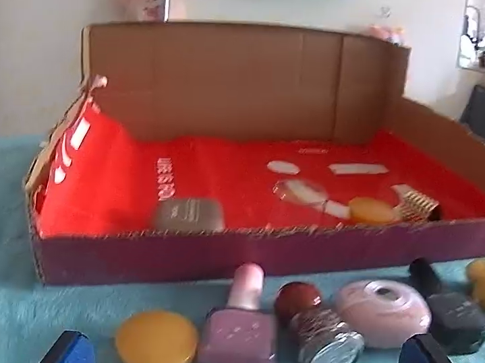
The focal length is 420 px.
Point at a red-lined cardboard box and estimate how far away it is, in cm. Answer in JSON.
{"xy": [197, 111], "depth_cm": 44.7}
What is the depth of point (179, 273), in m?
0.237
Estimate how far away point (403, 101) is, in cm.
44.3
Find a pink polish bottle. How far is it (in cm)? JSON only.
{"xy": [238, 345], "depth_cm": 18.0}
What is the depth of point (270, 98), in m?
0.457
